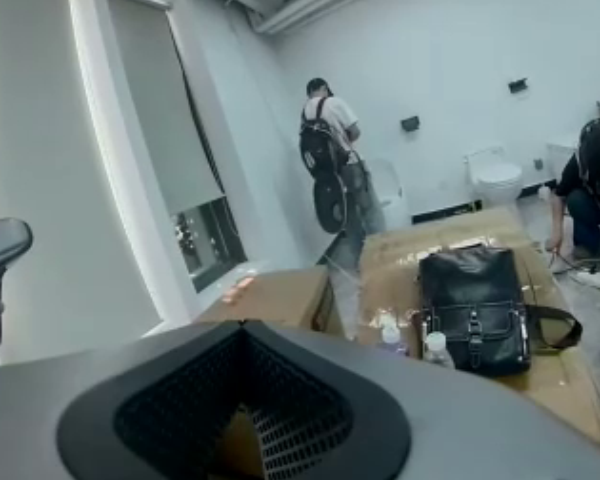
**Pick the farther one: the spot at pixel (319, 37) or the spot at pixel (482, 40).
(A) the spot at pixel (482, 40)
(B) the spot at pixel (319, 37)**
B

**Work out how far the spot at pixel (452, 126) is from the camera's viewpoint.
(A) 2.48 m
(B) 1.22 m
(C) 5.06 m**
A

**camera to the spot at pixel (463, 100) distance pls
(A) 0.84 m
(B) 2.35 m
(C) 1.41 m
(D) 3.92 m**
B

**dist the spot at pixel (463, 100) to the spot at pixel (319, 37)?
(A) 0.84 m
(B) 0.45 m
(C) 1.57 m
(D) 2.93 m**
C

